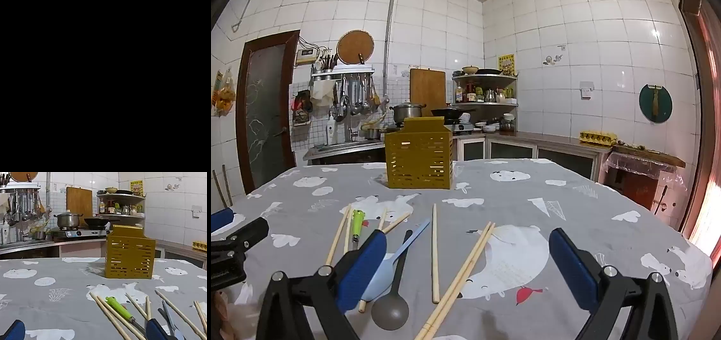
If I'm looking through this camera, how far away is the green handle near (119, 307)? Tell me briefly.
Depth: 0.27 meters.

How far into the scene is the spot at (189, 231), counting from the camera? Tell me briefly.
Estimated at 1.75 meters.

Determine whether the spot at (119, 207) is located at a distance greater than 1 meter from the camera. (Y/N)
Y

Now find how far the green handle near (119, 307) is from the spot at (153, 195). Tell me briefly.
2.20 meters or so.

Depth to the spot at (153, 195), please. Tell me briefly.
That's 2.05 meters.

With the spot at (63, 338) as zero, what's the depth of the spot at (92, 209)? Tell me briefly.
1.94 meters behind.

More than 1 meter between the camera and the spot at (166, 255)? (Y/N)
Y

